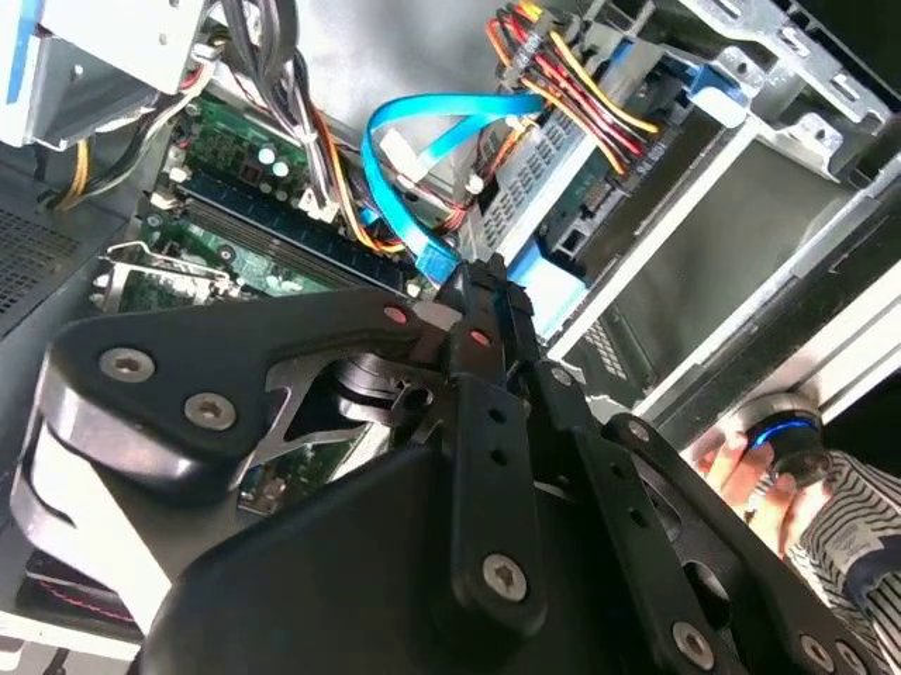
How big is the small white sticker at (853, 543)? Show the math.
Real size ≈ 6.0 cm
Endpoints: (831, 559), (872, 531)
Apparent size = √((872 - 831)² + (559 - 531)²) = 50 px
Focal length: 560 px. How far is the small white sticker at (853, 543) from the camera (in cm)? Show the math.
Distance from the camera = focal length × real size / apparent size = 560 × 6.0 / 50 = 67.2 cm
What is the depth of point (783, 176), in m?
0.230
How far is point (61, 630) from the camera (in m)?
0.285
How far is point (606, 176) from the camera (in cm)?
18.4
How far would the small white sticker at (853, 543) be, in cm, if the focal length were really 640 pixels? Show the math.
Distance from the camera = focal length × real size / apparent size = 640 × 6.0 / 50 = 76.8 cm
